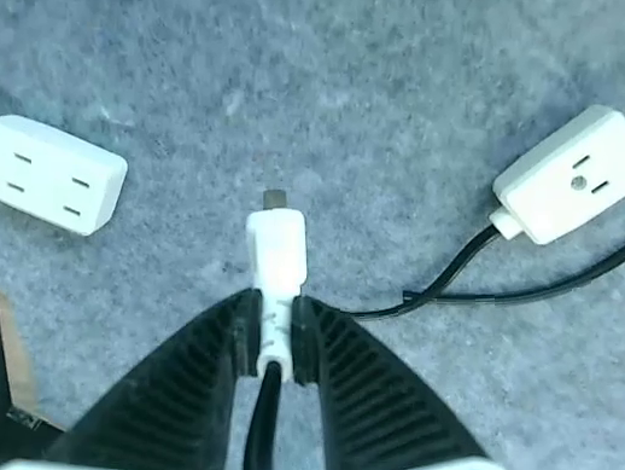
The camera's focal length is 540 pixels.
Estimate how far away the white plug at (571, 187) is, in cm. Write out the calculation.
Real size: about 3.3 cm
Opposite edges: (540, 144), (593, 217)
Size in the image = sqrt((593 - 540)^2 + (217 - 144)^2) = 90 px
Depth = focal length * real size / size in the image = 540 * 3.3 / 90 = 19.8 cm
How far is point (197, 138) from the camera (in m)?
0.21
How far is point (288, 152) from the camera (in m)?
0.21
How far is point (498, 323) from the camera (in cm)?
23.6
